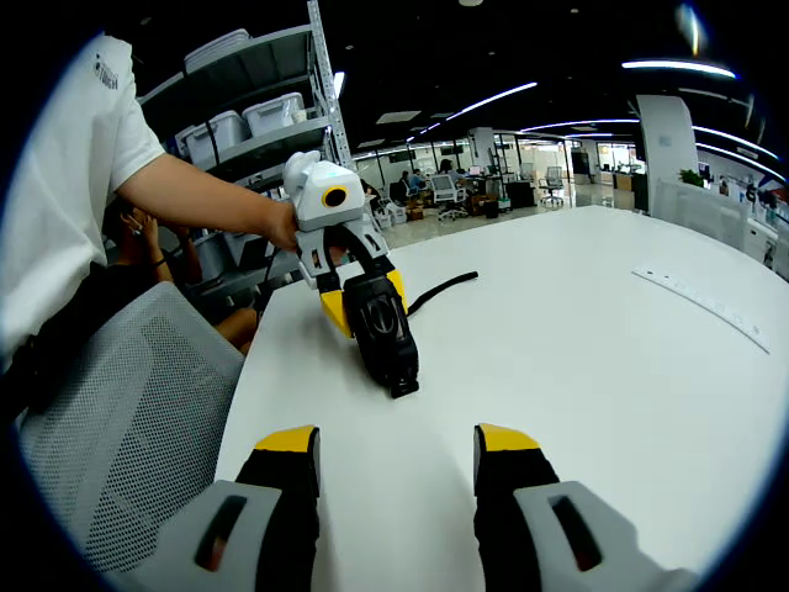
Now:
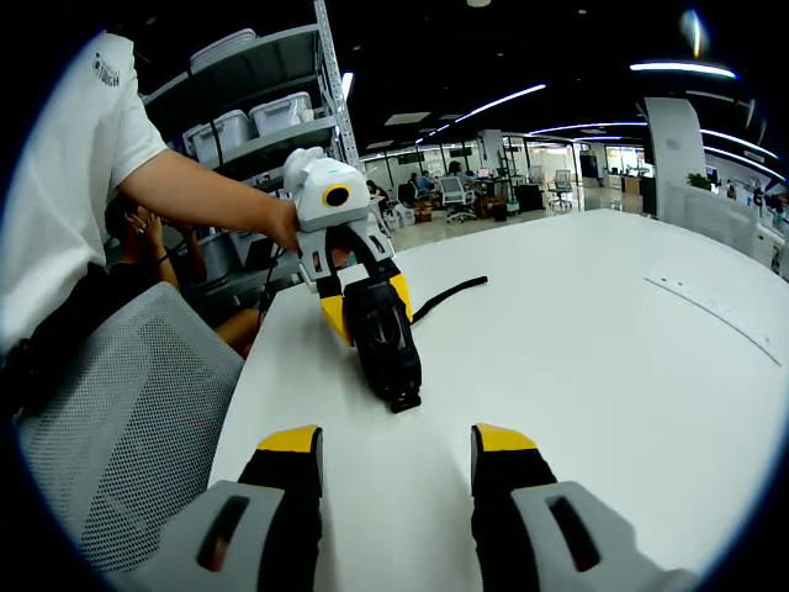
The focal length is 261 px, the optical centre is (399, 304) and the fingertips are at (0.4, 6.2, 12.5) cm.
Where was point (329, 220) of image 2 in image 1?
[327, 219]
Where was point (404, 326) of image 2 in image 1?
[402, 316]
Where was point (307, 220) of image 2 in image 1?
[306, 220]
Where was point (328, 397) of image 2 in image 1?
[328, 389]
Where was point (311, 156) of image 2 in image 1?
[310, 158]
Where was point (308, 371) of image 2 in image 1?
[308, 365]
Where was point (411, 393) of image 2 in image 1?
[410, 379]
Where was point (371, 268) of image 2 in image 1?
[367, 265]
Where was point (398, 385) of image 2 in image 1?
[397, 374]
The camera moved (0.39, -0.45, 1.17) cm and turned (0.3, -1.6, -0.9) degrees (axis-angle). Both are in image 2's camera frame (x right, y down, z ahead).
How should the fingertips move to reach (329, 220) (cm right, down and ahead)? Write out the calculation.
Match in image 1: (327, 219)
Lens distortion: small
Corrected for the turn = (327, 219) rotated by (-0.3, 1.6, 0.9) degrees = (336, 220)
Disparity in x = 336 − 329 = 7 px, too small to triangulate
Depth ≈ 25.9 cm
Right of the camera ≈ -7.3 cm
Down from the camera ≈ -8.9 cm
Offset = (right, down, depth) − fingertips = (-7.3, -8.9, 25.9) − (0.4, 6.2, 12.5) = (-7.7, -15.1, 13.4) cm
Between the fingers? no
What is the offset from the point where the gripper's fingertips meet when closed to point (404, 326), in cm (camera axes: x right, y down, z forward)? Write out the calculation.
Match in image 1: (402, 316)
Lens distortion: small
Corrected for the turn = (402, 316) rotated by (-0.3, 1.6, 0.9) degrees = (409, 317)
Disparity in y = 317 − 326 = -9 px, too small to triangulate
Depth ≈ 19.4 cm
Right of the camera = (x − centre x) × depth ÷ focal length = (404 − 399) × 19.4 ÷ 261 = 0.4 cm
Down from the camera = (y − centre y) × depth ÷ focal length = (326 − 304) × 19.4 ÷ 261 = 1.6 cm
Offset = (right, down, depth) − fingertips = (0.4, 1.6, 19.4) − (0.4, 6.2, 12.5) = (0.0, -4.6, 6.9) cm
Between the fingers? no
